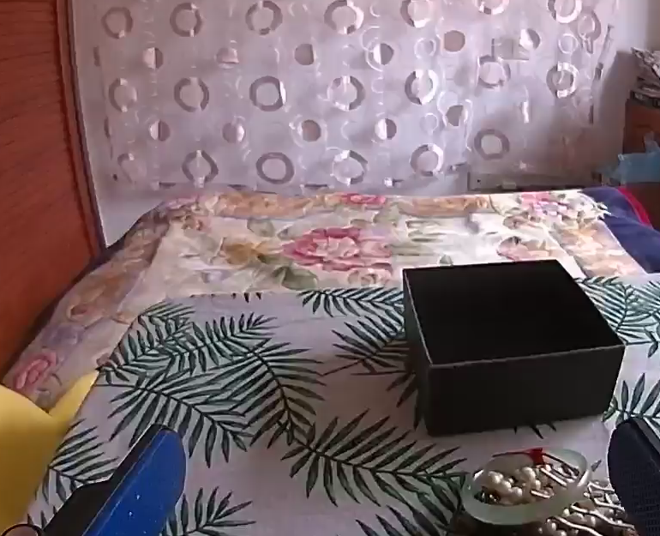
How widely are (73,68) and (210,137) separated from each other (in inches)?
39.91

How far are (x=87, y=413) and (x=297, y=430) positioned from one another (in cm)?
16.5

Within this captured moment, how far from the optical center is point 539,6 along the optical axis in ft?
6.23

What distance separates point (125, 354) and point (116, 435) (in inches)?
4.04

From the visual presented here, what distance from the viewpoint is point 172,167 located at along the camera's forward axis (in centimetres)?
223.8

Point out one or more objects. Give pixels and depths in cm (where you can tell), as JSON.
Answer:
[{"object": "pale green bangle", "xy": [528, 492]}, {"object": "black box", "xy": [507, 342], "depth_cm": 39.7}]

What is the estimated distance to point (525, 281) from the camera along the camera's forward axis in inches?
15.76

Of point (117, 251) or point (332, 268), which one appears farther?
point (117, 251)

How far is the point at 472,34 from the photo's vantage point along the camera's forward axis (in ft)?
6.51

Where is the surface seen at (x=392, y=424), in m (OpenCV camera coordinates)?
(0.039, 0.102, 0.332)

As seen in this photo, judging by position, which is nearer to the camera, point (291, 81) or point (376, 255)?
point (376, 255)

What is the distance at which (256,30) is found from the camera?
2.00 m

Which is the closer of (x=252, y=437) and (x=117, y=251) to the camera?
(x=252, y=437)

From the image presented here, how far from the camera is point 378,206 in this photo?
151.8cm

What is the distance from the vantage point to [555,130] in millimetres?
2115

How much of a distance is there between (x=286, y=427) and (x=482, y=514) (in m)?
0.15

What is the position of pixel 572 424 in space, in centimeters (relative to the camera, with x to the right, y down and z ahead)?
(15.7, 10.4, 31.0)

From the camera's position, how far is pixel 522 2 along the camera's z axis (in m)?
1.90
